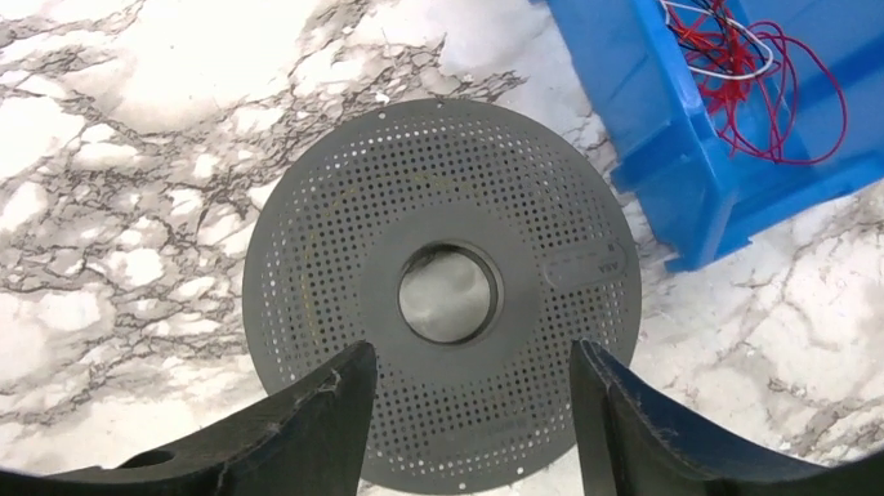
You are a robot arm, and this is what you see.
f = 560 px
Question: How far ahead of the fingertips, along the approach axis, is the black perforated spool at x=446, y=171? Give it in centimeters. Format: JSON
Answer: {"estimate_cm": 14}

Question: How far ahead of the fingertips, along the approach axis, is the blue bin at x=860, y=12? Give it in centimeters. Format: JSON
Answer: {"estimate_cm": 23}

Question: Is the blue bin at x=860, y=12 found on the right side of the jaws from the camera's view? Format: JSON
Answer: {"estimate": true}

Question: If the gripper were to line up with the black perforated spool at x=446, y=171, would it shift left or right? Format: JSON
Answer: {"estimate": "left"}

